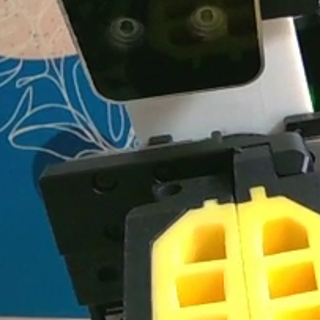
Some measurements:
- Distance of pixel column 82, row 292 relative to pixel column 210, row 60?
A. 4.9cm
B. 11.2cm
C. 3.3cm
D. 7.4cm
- D
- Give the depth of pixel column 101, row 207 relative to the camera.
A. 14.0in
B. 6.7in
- B
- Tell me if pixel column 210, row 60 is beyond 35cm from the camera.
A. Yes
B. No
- B
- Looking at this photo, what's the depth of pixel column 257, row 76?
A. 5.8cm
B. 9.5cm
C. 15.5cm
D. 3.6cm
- C
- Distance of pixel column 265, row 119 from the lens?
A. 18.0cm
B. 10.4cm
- A
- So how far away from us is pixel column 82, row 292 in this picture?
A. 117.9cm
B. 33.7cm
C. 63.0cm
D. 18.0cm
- D
